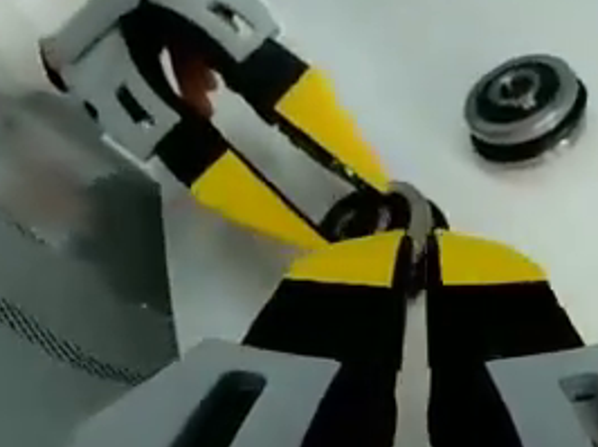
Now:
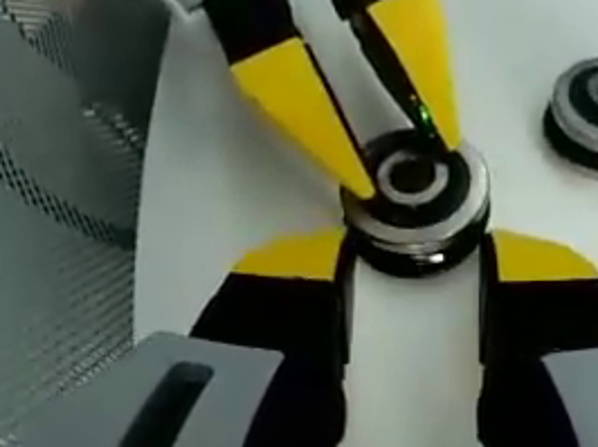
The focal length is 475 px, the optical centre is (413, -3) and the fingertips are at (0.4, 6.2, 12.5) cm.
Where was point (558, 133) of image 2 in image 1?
[479, 142]
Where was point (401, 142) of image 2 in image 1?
[348, 205]
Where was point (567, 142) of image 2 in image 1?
[489, 146]
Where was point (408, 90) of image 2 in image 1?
[329, 159]
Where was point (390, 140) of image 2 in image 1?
[339, 207]
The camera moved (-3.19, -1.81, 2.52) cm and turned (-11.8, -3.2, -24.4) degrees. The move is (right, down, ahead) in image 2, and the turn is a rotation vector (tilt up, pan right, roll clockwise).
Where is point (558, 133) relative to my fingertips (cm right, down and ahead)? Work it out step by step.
In image 1: (479, 142)
Lens distortion: too large to triangulate
Depth by eye: about 14.1 cm
Right of the camera: about 4.6 cm
Down from the camera: about 4.3 cm
Offset = (right, down, depth) - fingertips = (4.6, 4.3, 14.1) - (0.4, 6.2, 12.5) = (4.2, -1.9, 1.6) cm
Between the fingers? no
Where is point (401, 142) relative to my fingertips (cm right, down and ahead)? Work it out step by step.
In image 1: (348, 205)
Lens distortion: too large to triangulate
Depth by eye: about 13.2 cm
Right of the camera: about -0.3 cm
Down from the camera: about 4.2 cm
Offset = (right, down, depth) - fingertips = (-0.3, 4.2, 13.2) - (0.4, 6.2, 12.5) = (-0.7, -2.0, 0.7) cm
Between the fingers? no
